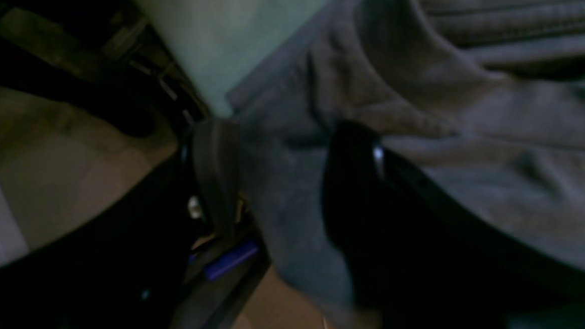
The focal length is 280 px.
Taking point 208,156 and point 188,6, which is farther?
point 188,6

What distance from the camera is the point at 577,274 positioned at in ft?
0.16

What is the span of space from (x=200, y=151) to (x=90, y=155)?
1.18m

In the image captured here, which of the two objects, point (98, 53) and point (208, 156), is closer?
point (208, 156)

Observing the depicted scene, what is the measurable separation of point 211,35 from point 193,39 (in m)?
0.01

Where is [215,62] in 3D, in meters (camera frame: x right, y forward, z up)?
(-0.041, 0.147, 0.055)

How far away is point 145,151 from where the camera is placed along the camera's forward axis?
3.285 feet

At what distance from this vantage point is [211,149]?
0.09m

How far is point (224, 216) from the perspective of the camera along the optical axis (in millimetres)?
93

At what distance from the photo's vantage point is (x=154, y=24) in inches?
6.10

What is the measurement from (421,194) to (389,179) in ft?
0.04

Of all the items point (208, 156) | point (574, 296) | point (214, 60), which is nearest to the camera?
point (574, 296)

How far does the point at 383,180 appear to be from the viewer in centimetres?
8.0

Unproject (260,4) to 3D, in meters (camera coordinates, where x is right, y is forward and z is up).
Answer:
(-0.017, 0.142, 0.084)

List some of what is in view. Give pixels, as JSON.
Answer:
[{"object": "t-shirt", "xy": [470, 104]}]

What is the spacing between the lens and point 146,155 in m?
1.00

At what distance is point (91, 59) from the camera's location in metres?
0.97
